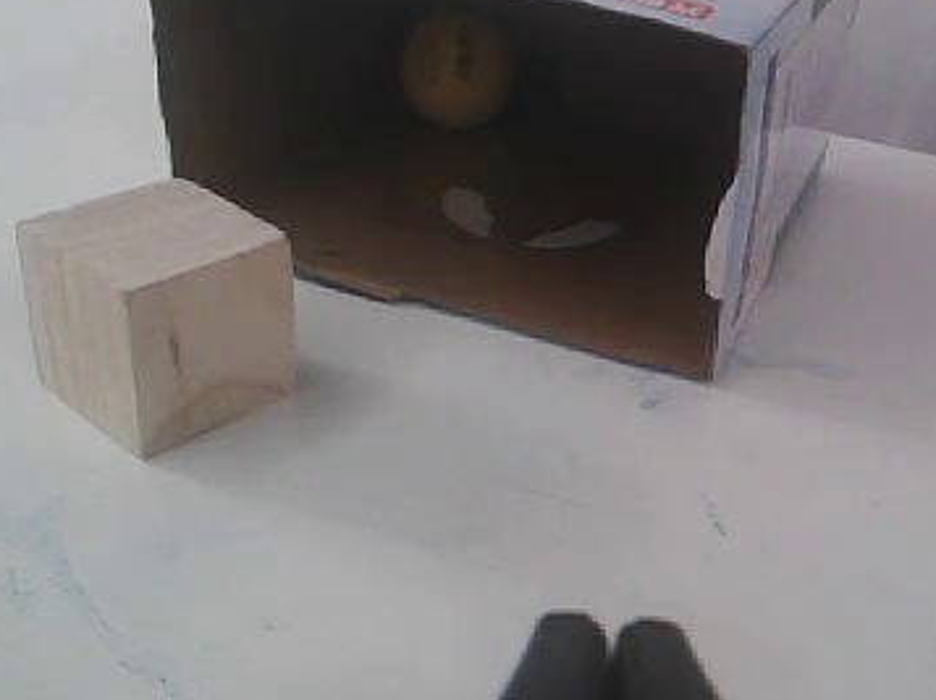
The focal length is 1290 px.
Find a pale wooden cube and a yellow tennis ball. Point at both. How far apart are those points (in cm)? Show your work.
Pale wooden cube: pixel (156, 284), depth ≈ 39.1 cm
Yellow tennis ball: pixel (460, 61), depth ≈ 62.5 cm
Gap in the image plane ≈ 13.9 cm
Depth gap = 62.5 - 39.1 = 23.4 cm
Total distance = sqrt(gap in the image plane^2 + depth gap^2) = sqrt(13.9^2 + 23.4^2) = 27.2 cm
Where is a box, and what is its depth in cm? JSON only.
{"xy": [675, 14], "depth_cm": 43.5}
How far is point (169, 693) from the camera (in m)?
0.337
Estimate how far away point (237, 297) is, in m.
0.417
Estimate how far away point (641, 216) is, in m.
0.600
